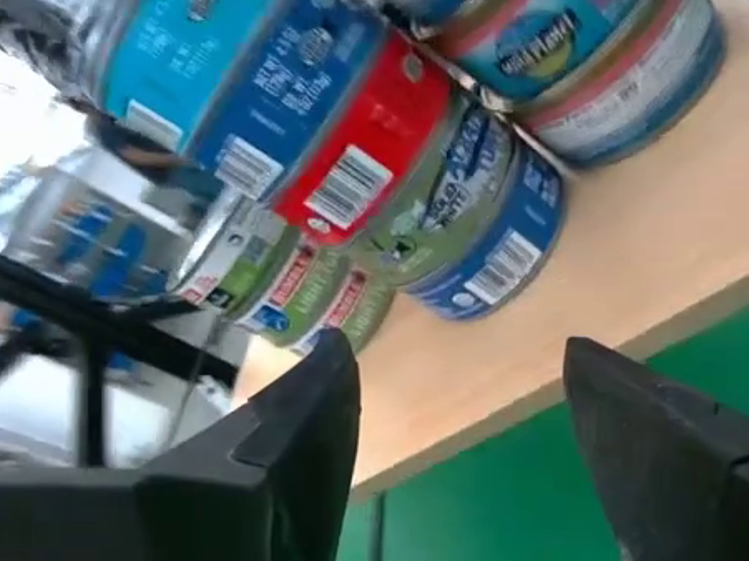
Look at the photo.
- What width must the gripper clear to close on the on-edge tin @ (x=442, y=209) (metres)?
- It measures about 0.034 m.
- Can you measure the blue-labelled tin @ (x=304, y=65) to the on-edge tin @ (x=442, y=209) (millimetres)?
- 67 mm or so.
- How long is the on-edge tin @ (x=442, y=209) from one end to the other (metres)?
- Approximately 0.076 m.
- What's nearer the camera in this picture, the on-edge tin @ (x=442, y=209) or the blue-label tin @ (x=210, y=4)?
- The closer one is the blue-label tin.
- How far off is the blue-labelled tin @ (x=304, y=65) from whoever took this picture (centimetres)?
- The depth is 16.6 cm.
